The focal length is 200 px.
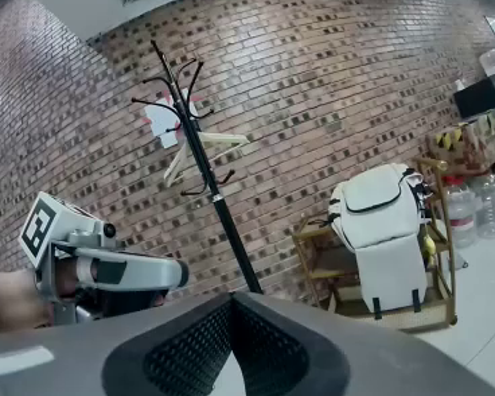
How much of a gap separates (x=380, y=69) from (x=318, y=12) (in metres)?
0.626

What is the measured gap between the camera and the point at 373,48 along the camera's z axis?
120.4cm

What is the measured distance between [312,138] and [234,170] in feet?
1.707

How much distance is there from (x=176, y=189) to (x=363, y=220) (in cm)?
98.0

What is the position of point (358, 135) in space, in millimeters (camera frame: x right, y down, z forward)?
(727, -405, 1213)

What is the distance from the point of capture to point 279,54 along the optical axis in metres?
1.165

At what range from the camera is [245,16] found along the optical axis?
1.141 m

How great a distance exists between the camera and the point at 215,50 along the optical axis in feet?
3.740

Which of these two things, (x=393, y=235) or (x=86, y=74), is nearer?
(x=393, y=235)

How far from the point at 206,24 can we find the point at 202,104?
0.625m

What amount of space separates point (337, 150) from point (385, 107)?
1.736 ft

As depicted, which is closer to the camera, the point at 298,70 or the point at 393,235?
the point at 393,235

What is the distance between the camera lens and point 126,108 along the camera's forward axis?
1.130 meters

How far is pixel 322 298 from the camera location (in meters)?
1.220

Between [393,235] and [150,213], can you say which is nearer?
[393,235]

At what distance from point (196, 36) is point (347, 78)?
1.059 meters

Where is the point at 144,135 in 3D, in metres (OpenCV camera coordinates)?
(-0.638, -0.391, 1.144)

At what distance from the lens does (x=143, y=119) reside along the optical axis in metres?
1.140

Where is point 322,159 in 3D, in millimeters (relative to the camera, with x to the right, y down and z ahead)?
(459, -234, 1202)

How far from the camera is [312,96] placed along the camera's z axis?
46.71 inches

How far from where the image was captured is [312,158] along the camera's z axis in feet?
3.931
